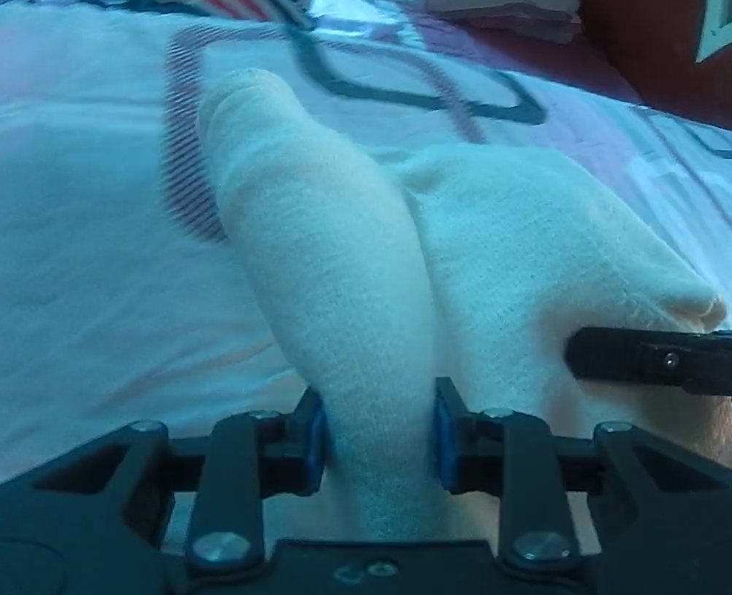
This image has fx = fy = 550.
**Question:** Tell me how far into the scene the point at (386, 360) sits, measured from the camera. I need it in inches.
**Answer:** 5.2 inches

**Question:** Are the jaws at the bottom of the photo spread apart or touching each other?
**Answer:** Spread apart, with fabric between them

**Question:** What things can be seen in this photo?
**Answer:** A pale fabric item, a patterned bed cover, black gripper jaws, another dark tool tip at the right, and some striped fabric at the top.

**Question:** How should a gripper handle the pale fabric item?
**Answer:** Pinch the soft fabric firmly enough that it doesn't slip, and lift it slowly so it doesn't snag or pull the cover beneath.

